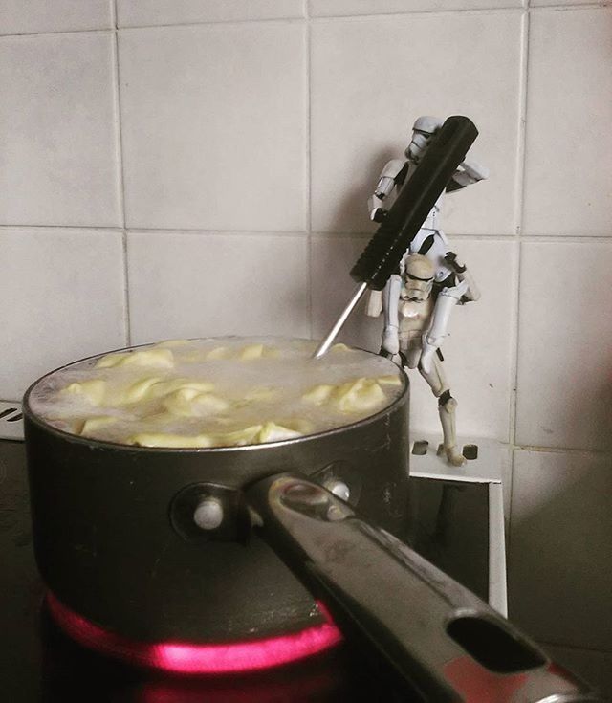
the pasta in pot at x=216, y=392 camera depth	60.9 centimeters
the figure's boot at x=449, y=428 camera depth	76.1 centimeters
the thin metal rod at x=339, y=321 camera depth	68.7 centimeters
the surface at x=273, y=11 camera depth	78.1 centimeters
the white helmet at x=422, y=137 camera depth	71.3 centimeters
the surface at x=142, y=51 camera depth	80.9 centimeters
